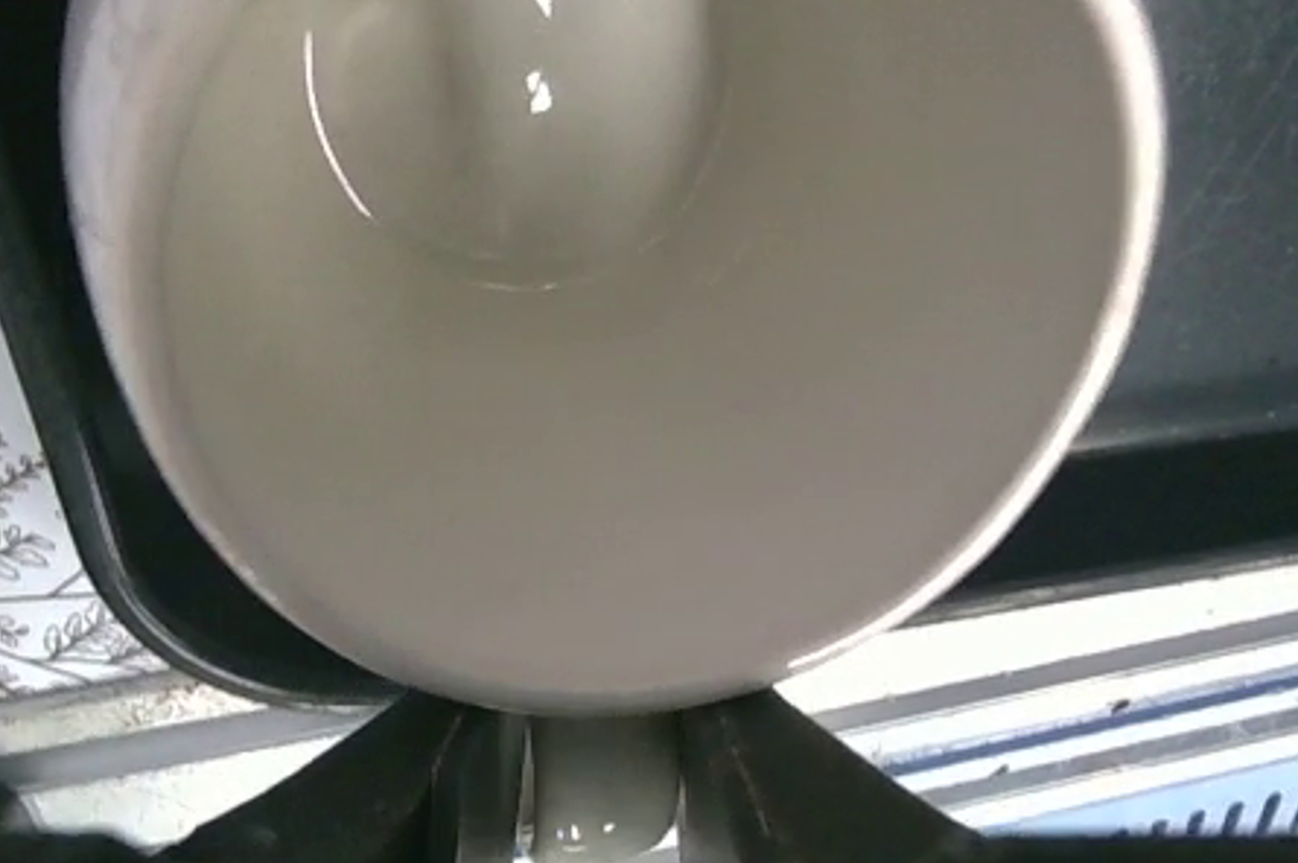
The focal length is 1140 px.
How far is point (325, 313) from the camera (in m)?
0.120
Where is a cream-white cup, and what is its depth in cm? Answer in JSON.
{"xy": [619, 182], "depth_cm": 14.2}
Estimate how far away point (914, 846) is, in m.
0.074
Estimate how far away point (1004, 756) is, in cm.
25.9
